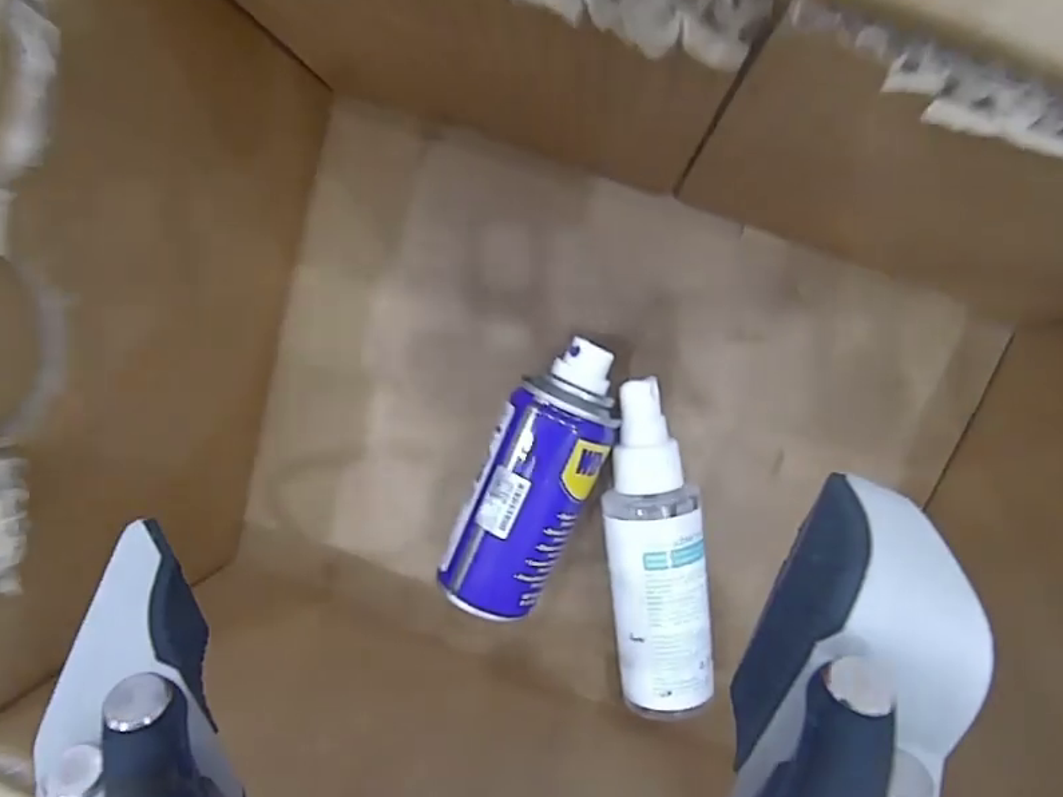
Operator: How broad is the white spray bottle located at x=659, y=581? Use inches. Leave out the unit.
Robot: 1.5
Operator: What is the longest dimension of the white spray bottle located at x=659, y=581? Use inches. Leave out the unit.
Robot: 5.4
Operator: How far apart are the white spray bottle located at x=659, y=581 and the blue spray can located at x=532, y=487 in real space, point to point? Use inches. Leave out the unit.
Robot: 2.4
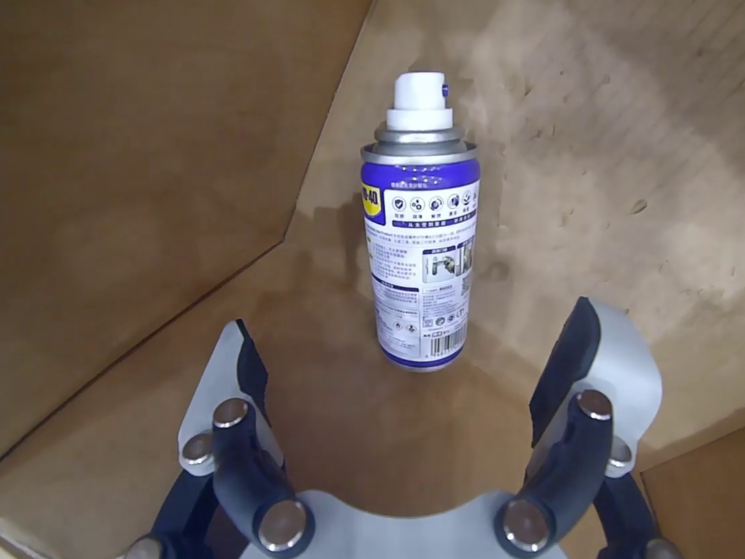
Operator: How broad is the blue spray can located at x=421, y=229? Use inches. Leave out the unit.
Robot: 1.6
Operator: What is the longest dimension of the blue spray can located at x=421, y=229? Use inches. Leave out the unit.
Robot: 4.5
